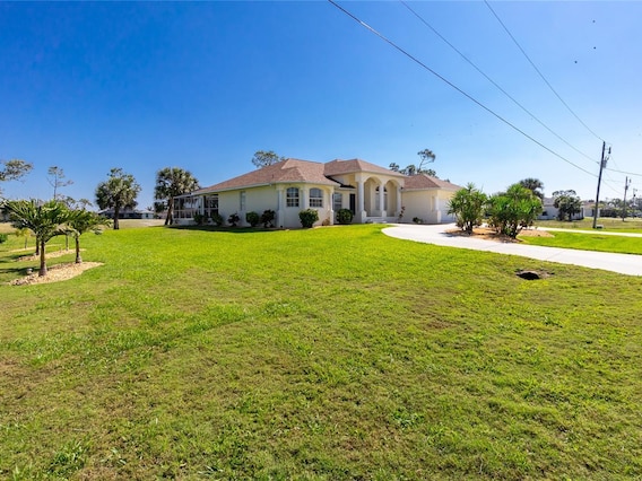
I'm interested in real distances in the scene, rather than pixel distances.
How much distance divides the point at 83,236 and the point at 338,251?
71.3 ft

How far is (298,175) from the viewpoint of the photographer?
2388 centimetres

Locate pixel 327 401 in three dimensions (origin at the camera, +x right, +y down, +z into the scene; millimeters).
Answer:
(70, 1755, 3488)

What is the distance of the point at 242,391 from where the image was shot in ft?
12.0

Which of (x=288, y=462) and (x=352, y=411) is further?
(x=352, y=411)

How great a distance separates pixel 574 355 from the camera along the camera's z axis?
422 cm

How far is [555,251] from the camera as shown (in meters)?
11.5

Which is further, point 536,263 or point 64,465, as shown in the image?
point 536,263

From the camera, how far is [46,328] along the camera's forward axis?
565cm

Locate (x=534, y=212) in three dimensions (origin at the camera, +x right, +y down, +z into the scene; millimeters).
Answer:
(11718, -1530, 17406)

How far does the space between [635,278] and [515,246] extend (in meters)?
5.40

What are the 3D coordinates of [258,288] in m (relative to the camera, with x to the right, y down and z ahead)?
(-1.50, 1.15, 7.72)

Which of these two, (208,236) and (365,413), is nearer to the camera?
(365,413)

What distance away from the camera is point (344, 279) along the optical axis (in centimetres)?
817

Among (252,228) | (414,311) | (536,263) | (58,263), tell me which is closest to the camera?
(414,311)

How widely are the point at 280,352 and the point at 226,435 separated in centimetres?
152

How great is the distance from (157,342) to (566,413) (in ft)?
17.4

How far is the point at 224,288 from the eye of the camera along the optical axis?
7.84 meters

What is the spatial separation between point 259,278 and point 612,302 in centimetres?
766

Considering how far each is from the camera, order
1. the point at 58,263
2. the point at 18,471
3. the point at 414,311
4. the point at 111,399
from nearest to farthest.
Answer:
the point at 18,471 → the point at 111,399 → the point at 414,311 → the point at 58,263

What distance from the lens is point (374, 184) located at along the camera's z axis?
2918cm

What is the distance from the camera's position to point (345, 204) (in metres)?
27.8

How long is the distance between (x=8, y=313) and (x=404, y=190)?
28876mm
